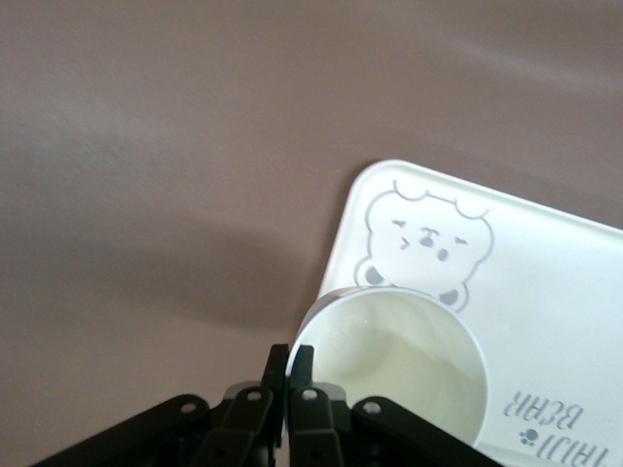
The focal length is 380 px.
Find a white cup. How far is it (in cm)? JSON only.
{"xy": [390, 342], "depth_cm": 20.5}
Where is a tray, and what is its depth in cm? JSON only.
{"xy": [529, 271], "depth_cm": 29.8}
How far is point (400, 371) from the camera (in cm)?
19.7
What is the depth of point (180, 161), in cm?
27.8
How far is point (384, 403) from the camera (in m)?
0.113
